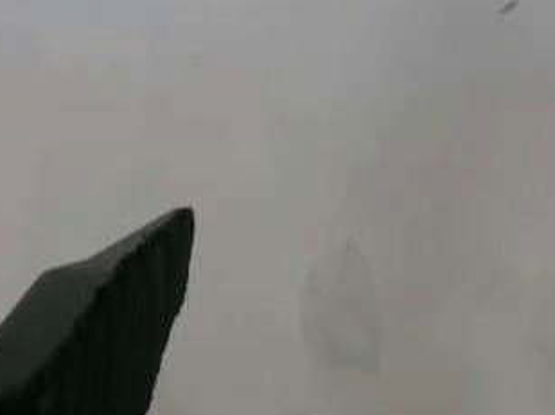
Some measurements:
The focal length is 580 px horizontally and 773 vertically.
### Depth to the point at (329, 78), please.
Around 41.8 cm.

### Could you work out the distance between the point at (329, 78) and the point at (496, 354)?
~21.1 cm

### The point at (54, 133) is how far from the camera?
Its depth is about 47.6 cm.

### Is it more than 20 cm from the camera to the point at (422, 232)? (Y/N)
Y

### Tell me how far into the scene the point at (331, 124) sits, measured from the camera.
42.6 cm, roughly.

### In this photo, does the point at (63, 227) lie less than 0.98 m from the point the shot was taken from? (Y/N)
Y

